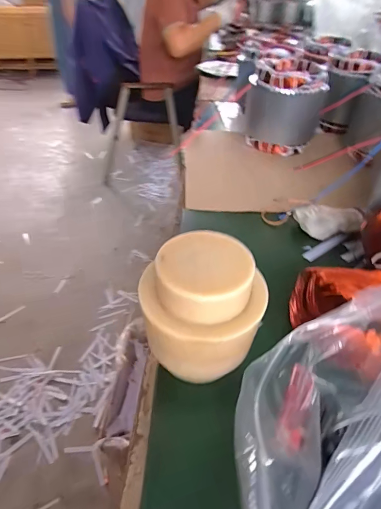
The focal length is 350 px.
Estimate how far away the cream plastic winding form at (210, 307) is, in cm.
32.0
